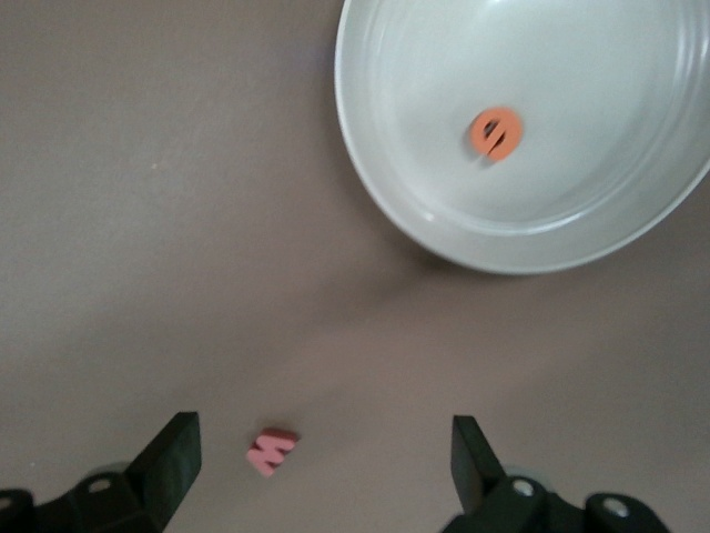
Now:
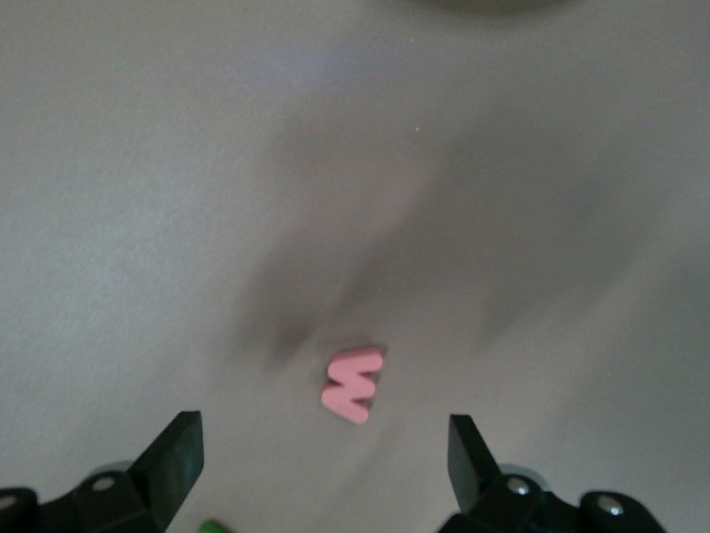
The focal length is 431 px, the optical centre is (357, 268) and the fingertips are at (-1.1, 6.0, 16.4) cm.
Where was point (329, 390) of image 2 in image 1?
[253, 450]
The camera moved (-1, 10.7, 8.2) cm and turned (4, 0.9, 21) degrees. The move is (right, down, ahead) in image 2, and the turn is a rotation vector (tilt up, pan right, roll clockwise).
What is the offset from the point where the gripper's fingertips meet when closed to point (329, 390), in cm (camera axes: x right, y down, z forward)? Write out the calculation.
Same point in image 1: (253, 450)
Lens distortion: small
With the camera's turn undone = (253, 450) rotated by (-4, -0.9, -21) degrees = (323, 514)
Disparity in y = 514 - 390 = 124 px
Pixels from centre = 514 - 268 = 246 px
Depth = (focal length · move down - pixels from centre · move ahead) / disparity = (431 · 10.7 - 246 · 8.2) / 124 = (4611.7 - 2017.2) / 124 = 2594.5 / 124 = 20.9 cm
Right of the camera = (x - centre x) · depth / focal length = (329 - 357) · 20.9 / 431 = -1.4 cm
Down from the camera = (y - centre y) · depth / focal length = (390 - 268) · 20.9 / 431 = 5.9 cm
From the fingertips = (right, down, depth) - fingertips = (-1.4, 5.9, 20.9) - (-1.1, 6.0, 16.4) = (-0.3, -0.1, 4.5) cm
Would the fingertips close on that exact spot? no
